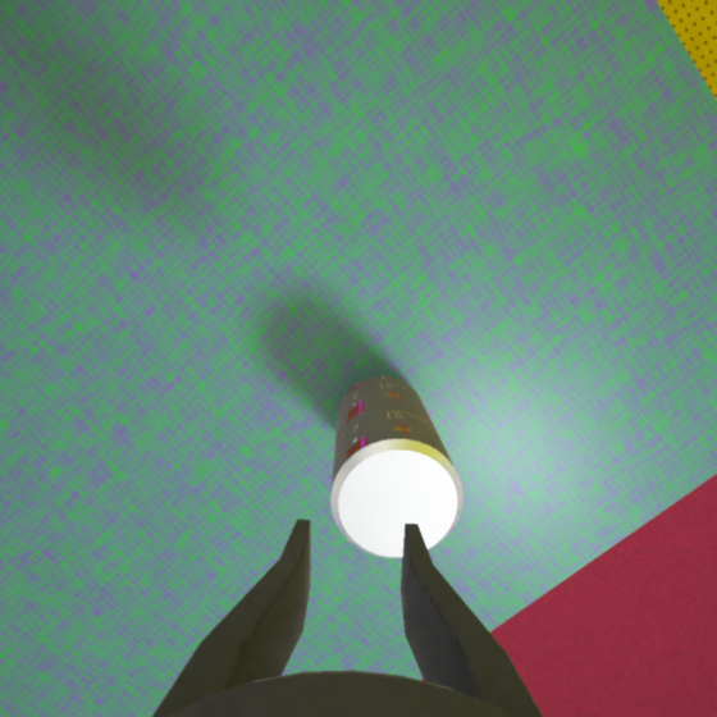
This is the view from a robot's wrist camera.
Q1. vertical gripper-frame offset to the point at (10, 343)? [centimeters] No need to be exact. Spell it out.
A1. Two centimetres up

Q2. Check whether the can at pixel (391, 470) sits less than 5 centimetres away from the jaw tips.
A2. No

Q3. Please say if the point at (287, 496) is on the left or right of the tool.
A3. Left

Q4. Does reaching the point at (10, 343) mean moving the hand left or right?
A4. Left

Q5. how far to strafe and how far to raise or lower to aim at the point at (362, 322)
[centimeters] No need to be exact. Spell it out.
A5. Zero centimetres to the right, four centimetres up

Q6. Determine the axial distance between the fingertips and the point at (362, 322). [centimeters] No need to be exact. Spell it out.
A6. Twenty centimetres

